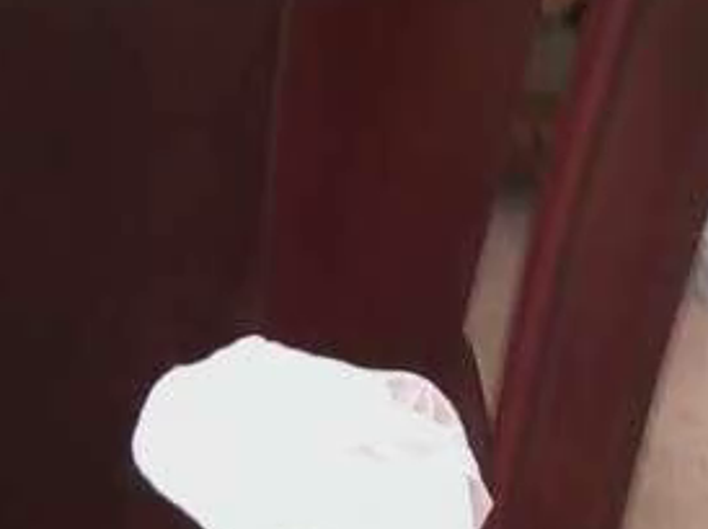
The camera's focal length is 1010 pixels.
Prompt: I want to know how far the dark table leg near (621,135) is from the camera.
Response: 40.5cm.

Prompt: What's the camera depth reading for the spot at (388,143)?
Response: It's about 77.7cm away.

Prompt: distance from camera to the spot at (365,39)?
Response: I'd say 73.9cm.

